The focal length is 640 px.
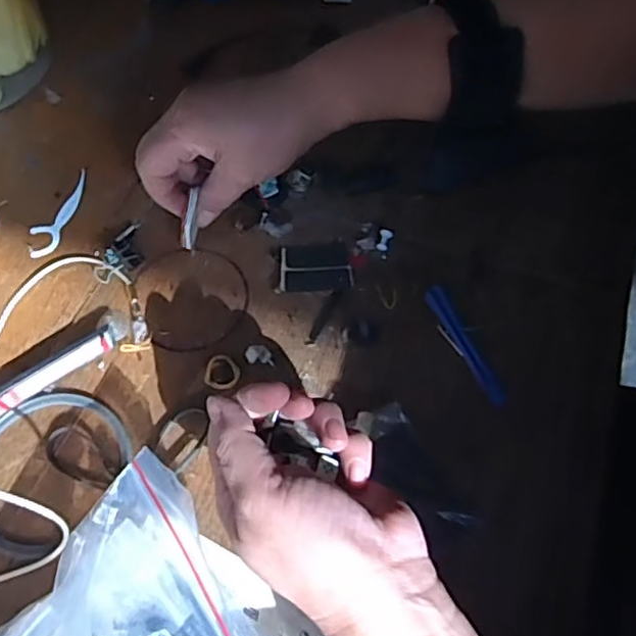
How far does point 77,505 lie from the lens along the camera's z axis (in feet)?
1.093

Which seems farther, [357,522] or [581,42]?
[581,42]

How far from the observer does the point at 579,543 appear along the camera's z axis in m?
0.330

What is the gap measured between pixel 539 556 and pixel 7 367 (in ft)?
1.019

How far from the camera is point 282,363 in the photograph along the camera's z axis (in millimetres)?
374

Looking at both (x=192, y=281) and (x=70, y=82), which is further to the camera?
(x=70, y=82)

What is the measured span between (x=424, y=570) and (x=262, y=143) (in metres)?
0.234

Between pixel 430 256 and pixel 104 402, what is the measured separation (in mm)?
217

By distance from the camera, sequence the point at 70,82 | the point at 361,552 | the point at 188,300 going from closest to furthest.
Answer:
1. the point at 361,552
2. the point at 188,300
3. the point at 70,82

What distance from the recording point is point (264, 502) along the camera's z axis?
24.4cm

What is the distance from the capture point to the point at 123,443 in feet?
1.143

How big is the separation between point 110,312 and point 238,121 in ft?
0.456

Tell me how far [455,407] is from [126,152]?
288mm

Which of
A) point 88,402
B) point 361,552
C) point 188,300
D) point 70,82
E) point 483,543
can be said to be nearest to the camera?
point 361,552

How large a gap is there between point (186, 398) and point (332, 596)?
6.35 inches

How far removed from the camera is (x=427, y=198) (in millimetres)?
424

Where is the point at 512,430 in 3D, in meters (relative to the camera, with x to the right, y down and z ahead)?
(0.109, 0.063, 0.358)

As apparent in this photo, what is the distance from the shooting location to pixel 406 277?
401mm

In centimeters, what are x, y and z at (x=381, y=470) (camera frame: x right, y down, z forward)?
(3.3, 7.9, 33.4)

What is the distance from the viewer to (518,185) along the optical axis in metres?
0.424

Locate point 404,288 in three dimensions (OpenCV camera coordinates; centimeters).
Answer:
(5.4, -1.8, 39.7)

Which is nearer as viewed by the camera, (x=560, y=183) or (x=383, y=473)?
(x=383, y=473)

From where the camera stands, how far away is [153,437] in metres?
0.351
